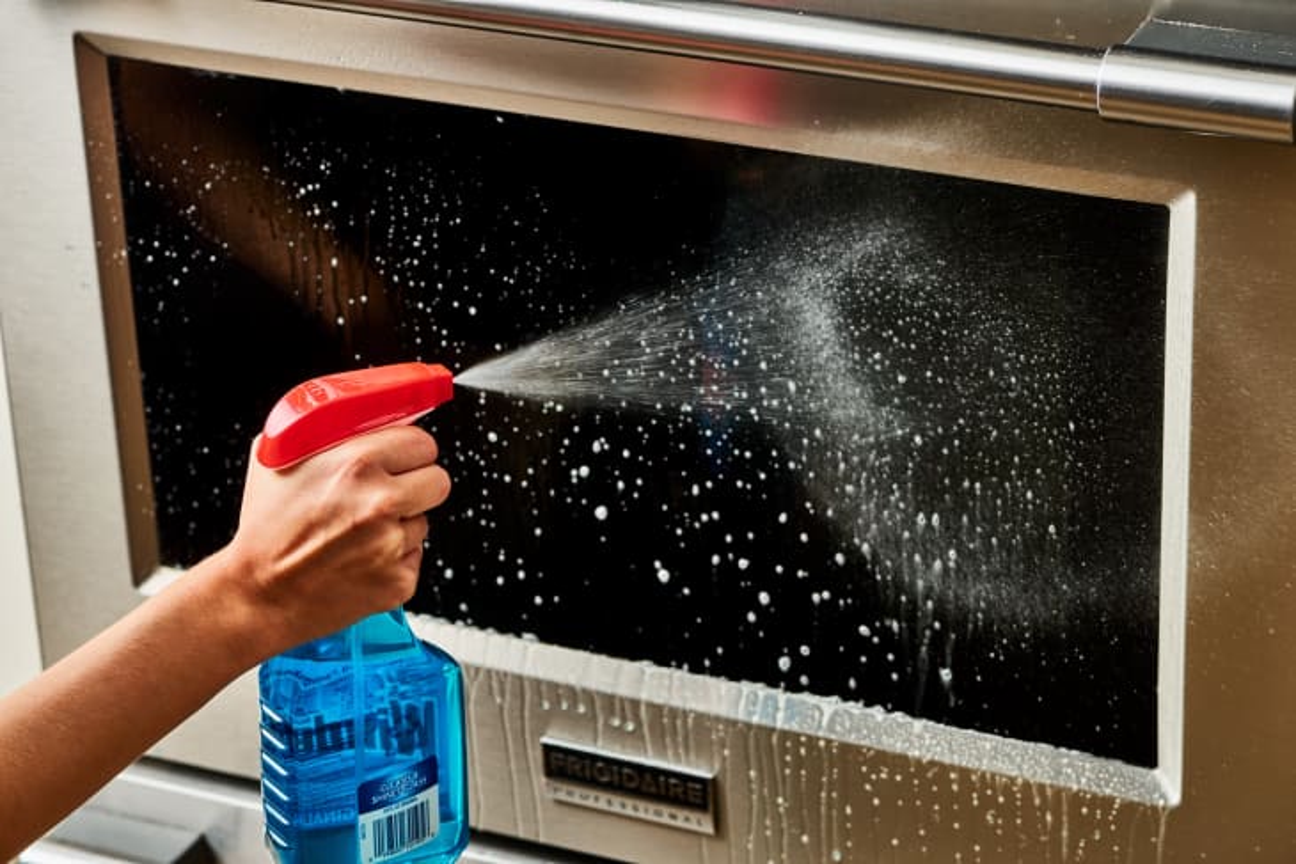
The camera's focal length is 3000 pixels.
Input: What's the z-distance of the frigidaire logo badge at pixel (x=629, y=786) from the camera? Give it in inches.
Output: Approximately 56.8 in.
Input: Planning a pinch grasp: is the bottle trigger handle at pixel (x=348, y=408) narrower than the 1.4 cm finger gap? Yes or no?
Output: No.
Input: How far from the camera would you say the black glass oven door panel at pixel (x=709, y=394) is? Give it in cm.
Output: Its depth is about 134.4 cm.
